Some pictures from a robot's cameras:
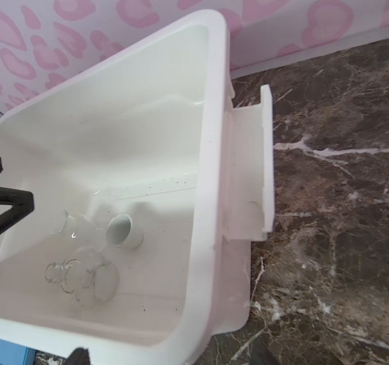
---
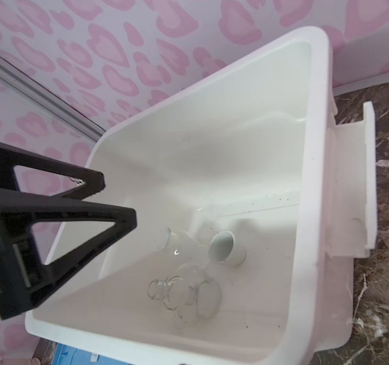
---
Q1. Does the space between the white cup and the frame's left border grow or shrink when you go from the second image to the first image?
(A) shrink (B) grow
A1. A

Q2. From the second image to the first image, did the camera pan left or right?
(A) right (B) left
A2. A

